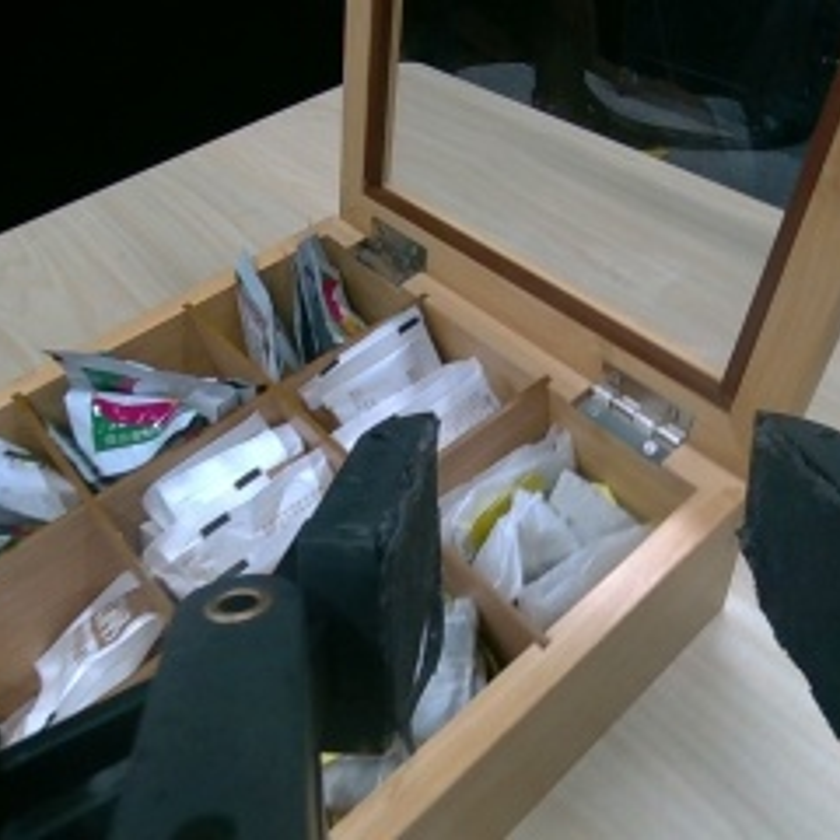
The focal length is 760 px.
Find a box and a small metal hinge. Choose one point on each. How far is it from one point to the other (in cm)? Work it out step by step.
Box: at (582, 348), depth ≈ 26.8 cm
Small metal hinge: at (635, 411), depth ≈ 25.6 cm
Offset across the image ≈ 2.8 cm
Depth offset = 26.8 − 25.6 = 1.2 cm
Straight-line distance = √(offset across the image² + depth offset²) = √(2.8² + 1.2²) = 3.0 cm
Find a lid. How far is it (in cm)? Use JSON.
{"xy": [656, 274], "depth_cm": 24.8}
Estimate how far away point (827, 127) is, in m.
0.187
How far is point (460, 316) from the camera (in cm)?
29.5
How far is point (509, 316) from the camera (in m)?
0.288
